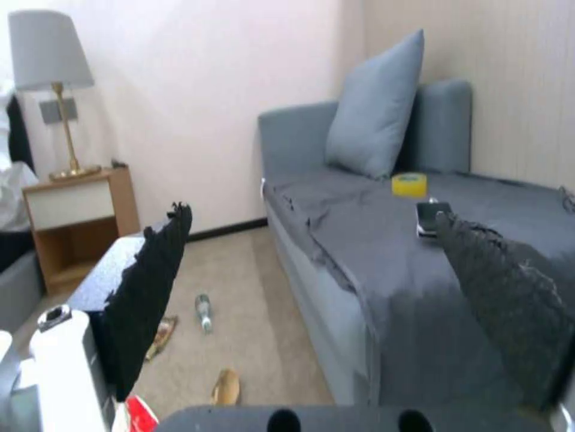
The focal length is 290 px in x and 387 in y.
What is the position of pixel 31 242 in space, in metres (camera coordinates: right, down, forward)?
(-1.330, 0.099, 1.498)

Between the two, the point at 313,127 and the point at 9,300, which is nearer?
the point at 9,300

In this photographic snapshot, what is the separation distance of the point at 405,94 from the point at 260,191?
1073 mm

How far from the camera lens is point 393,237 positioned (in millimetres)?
733

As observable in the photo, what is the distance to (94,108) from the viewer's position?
5.636ft

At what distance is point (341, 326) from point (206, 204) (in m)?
1.54

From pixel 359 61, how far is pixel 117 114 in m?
1.57

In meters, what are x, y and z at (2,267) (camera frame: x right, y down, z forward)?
(-1.280, 0.170, 1.301)

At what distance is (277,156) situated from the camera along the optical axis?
1.82 metres

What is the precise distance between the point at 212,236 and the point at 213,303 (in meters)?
0.76

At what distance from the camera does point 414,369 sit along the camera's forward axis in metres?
0.53

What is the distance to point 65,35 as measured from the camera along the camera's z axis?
1.41m

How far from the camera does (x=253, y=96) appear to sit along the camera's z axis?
6.212 feet

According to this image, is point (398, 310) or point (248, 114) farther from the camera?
point (248, 114)

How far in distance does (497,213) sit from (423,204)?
0.20 metres

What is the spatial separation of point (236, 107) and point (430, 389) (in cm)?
165.8

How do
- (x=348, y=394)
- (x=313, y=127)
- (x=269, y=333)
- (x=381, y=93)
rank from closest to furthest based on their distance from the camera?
(x=348, y=394), (x=269, y=333), (x=381, y=93), (x=313, y=127)

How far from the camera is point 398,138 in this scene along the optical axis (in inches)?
49.19

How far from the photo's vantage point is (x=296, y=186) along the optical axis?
133.8 centimetres

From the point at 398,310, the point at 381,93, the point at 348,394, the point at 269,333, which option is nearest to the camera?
the point at 398,310

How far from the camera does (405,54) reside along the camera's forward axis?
1.22 m

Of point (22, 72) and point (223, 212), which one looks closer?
point (22, 72)

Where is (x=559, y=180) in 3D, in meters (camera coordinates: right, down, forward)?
(0.821, -0.084, 0.885)
